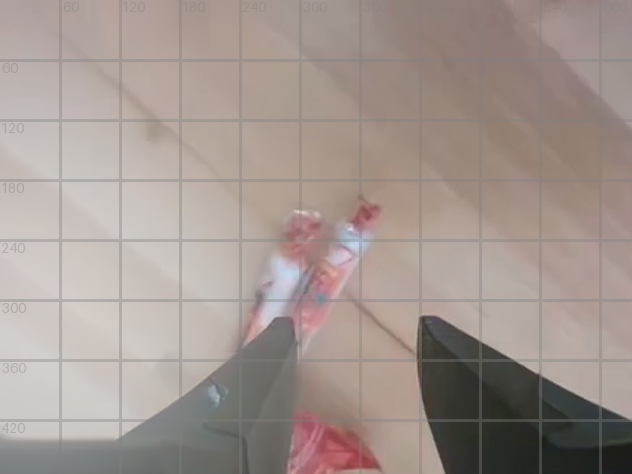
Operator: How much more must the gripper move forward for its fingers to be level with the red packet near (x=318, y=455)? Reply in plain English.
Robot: 4.6 centimetres in the pointing direction.
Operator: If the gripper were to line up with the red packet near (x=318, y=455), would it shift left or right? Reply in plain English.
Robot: Left, that's it.
